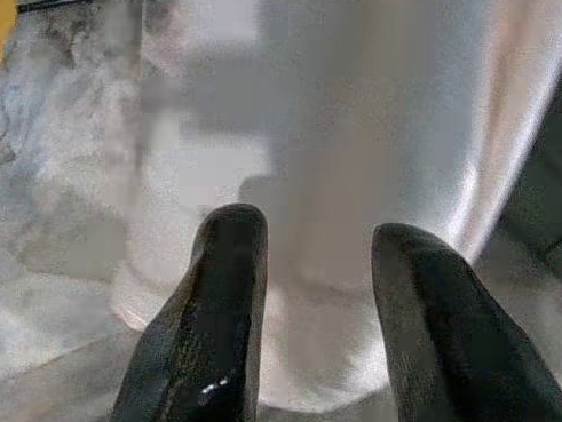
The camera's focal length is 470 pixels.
How much farther from the viewer is pixel 82,7 than pixel 58,291, in m? Just the number.
0.362
Not the pixel distance, the real one: how far is pixel 76,222 from pixel 41,104, in m? Just the number.
0.291
Say the depth of pixel 129,145. In m, please. Just the number.
0.897
Could you work out the distance between pixel 102,201 and pixel 82,7, in m? Just the number.
0.564
